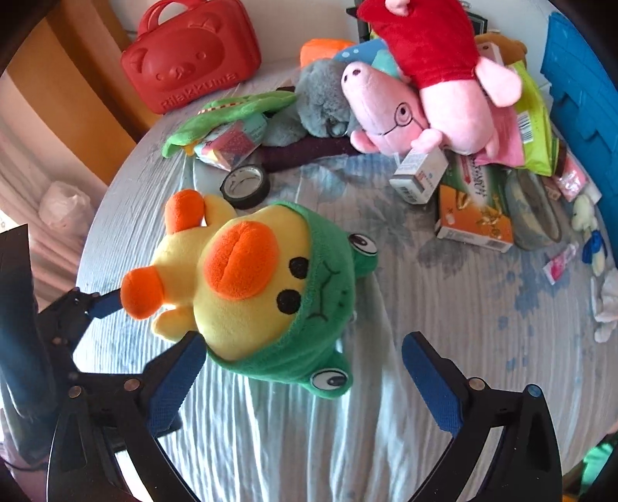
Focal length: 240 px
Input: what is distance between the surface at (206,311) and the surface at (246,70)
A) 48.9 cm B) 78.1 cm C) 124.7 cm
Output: A
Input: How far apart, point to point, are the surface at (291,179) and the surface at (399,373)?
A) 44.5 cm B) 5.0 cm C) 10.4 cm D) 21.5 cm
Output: D
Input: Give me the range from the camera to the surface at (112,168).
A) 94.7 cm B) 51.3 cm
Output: B
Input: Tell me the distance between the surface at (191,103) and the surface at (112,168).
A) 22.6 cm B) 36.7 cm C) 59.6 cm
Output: B
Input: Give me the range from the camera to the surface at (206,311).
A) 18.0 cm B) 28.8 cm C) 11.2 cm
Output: C
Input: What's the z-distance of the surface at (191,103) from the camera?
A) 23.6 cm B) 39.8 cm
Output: B
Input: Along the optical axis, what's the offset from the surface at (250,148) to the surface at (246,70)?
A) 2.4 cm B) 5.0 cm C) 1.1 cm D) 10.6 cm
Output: D
